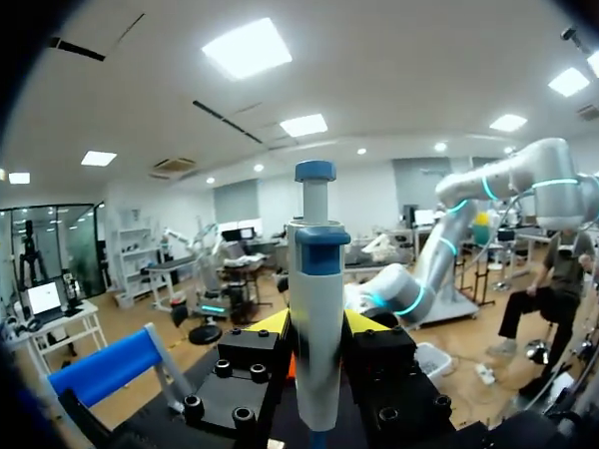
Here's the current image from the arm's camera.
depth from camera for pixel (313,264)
Approximately 0.08 m.
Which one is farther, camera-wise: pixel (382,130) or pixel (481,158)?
That would be pixel (481,158).
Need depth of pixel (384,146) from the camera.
It's 3.90 m away.
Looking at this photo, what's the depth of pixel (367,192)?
I'd say 5.05 m.
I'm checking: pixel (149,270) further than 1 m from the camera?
Yep
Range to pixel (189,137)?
Estimated at 2.69 m.
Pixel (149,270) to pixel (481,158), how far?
~8.02 m
